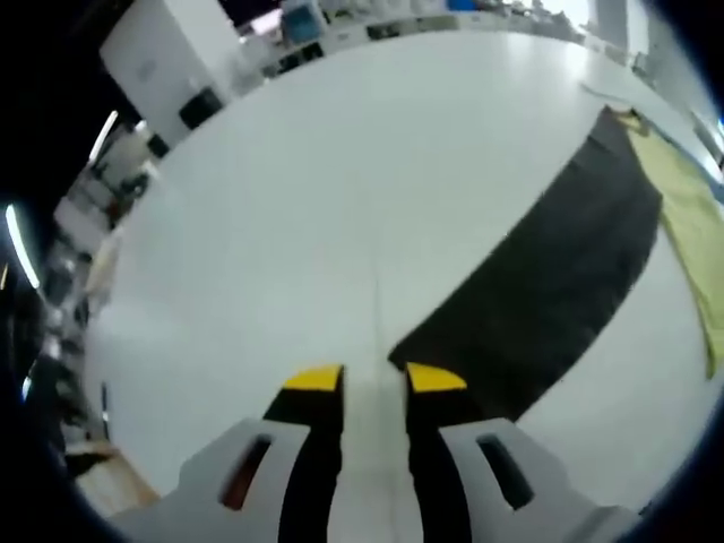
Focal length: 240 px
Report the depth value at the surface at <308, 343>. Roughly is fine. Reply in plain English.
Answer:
The surface at <308, 343> has a depth from the camera of 17 centimeters.
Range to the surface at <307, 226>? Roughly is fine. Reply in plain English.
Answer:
The depth of the surface at <307, 226> is 22 centimeters.
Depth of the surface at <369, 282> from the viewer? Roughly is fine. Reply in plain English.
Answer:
Looking through the camera, the surface at <369, 282> is about 18 centimeters away.
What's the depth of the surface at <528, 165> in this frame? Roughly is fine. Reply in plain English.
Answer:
As far as I can tell, the surface at <528, 165> is 19 centimeters from the camera.
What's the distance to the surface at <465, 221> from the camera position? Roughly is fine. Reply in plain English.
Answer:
As far as I can tell, the surface at <465, 221> is 18 centimeters from the camera.
